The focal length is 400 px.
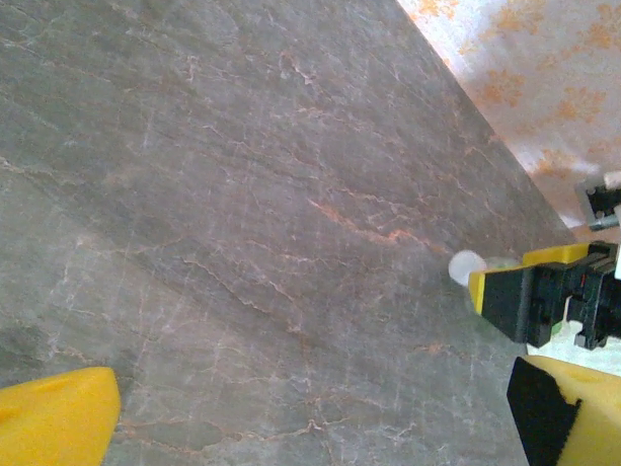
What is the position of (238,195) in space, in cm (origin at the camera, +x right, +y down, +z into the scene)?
(-5.2, -2.7, 28.8)

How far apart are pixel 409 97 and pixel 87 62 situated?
32.6 centimetres

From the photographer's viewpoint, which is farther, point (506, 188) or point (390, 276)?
point (506, 188)

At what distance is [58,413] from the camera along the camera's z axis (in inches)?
3.03

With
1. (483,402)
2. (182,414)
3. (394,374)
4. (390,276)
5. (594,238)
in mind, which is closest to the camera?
(182,414)

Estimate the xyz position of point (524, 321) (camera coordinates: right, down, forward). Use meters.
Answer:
(0.158, 0.066, 0.295)

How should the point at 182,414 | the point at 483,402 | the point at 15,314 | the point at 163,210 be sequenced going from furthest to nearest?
the point at 483,402
the point at 163,210
the point at 182,414
the point at 15,314

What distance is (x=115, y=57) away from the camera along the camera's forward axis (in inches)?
10.09

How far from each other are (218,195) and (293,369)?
5.27 inches

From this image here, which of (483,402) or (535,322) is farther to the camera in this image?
(483,402)

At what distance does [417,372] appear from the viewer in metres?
0.35

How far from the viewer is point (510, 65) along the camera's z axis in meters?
0.49

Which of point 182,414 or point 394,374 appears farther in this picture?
point 394,374

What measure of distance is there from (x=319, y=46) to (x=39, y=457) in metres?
0.38

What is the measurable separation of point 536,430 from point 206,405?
0.20 metres

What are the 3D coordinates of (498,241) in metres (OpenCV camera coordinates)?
(0.233, 0.011, 0.493)

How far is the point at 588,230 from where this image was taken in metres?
0.63

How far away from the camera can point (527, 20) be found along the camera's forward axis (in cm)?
45.1

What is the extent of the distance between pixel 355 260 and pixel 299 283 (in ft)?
0.20

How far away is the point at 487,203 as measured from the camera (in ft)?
1.64

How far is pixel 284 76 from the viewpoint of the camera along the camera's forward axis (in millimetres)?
341

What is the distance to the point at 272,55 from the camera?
339 millimetres

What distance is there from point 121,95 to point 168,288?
127mm
